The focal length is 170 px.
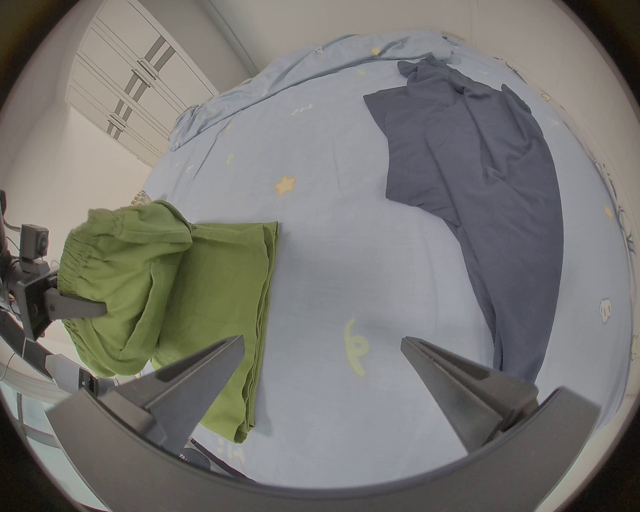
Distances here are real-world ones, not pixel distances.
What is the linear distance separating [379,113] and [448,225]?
0.757ft

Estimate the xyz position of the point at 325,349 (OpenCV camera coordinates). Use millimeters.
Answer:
(6, 88, 152)

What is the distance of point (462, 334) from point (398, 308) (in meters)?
0.064

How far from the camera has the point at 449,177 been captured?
5.87 inches

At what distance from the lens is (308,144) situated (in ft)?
0.862

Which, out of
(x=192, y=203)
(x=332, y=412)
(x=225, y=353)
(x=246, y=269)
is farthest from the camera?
(x=192, y=203)

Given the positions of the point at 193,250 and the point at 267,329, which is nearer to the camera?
the point at 267,329

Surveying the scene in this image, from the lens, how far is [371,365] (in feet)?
0.440

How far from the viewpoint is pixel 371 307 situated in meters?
0.152

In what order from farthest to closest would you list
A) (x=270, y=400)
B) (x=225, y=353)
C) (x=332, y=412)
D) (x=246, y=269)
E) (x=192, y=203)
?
(x=192, y=203) → (x=246, y=269) → (x=270, y=400) → (x=332, y=412) → (x=225, y=353)

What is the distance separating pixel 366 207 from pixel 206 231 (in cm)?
23.8

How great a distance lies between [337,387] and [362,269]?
0.379ft

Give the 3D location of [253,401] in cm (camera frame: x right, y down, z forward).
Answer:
(-7.2, 16.0, 14.8)

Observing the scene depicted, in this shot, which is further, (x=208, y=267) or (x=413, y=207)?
(x=208, y=267)

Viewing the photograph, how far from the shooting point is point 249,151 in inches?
12.74

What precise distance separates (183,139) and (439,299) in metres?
1.132

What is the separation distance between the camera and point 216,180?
33.1 cm

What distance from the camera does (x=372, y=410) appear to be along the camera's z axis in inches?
4.67

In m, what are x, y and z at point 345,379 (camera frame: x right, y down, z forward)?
(0.024, 0.113, 0.137)

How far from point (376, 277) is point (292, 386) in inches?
5.49

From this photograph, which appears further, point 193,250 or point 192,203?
point 192,203

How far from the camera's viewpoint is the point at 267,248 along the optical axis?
0.662 feet

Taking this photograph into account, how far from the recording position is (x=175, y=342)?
200mm
